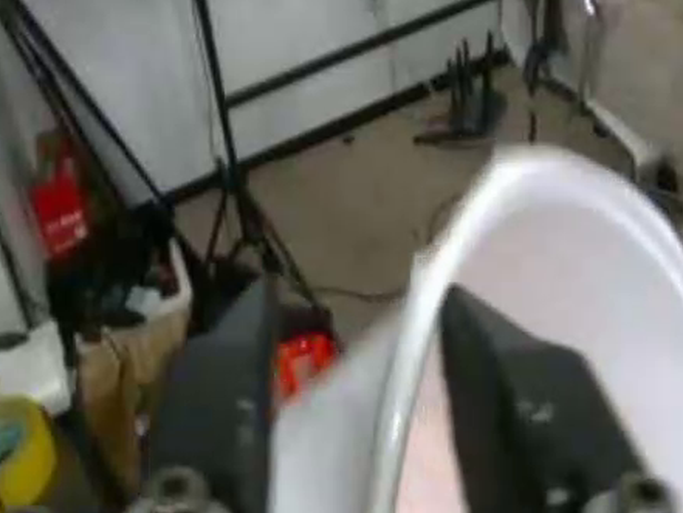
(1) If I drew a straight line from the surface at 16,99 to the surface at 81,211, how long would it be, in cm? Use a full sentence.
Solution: Going straight from the surface at 16,99 to the surface at 81,211 covers 36.5 centimetres.
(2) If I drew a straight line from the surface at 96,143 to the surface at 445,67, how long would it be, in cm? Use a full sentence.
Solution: Going straight from the surface at 96,143 to the surface at 445,67 covers 149.7 centimetres.
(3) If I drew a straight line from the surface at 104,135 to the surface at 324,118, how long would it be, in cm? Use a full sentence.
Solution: Going straight from the surface at 104,135 to the surface at 324,118 covers 92.3 centimetres.
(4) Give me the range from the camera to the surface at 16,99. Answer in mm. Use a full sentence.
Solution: The surface at 16,99 sits 2526 millimetres from the camera.
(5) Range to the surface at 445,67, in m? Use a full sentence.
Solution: The surface at 445,67 lies at roughly 3.361 metres from the camera.
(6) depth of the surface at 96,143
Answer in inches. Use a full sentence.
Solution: The surface at 96,143 has a depth from the camera of 110.3 inches.
